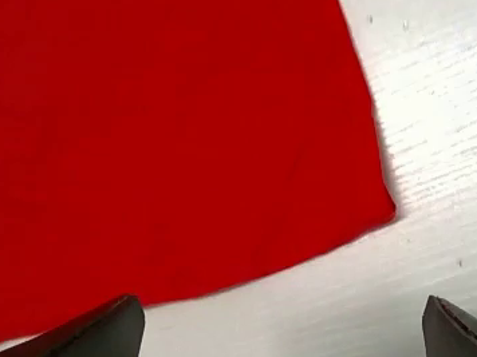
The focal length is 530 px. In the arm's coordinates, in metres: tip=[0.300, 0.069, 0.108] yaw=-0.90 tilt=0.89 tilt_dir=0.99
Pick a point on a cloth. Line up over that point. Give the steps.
Cloth: at (121, 107)
Where the gripper would land: (368, 277)
Gap right in the picture: about -0.132 m
Gap up in the picture: about 0.084 m
Picture right, in the arm's axes = (cos(yaw), sin(yaw)) = (cos(-0.90), sin(-0.90)) = (0.622, -0.783)
Picture up, in the arm's axes = (-sin(yaw), cos(yaw)) = (0.783, 0.622)
Move = gap right * picture right + gap up * picture up = -0.132 * (0.622, -0.783) + 0.084 * (0.783, 0.622) = (-0.016, 0.156) m
Goal = tip + move = (0.300, 0.069) + (-0.016, 0.156) = (0.284, 0.225) m
Length of the move = sqrt((-0.016)^2 + 0.156^2) = 0.157 m
Already lined up (within 0.02 m)? 0.157 >= 0.02, so no
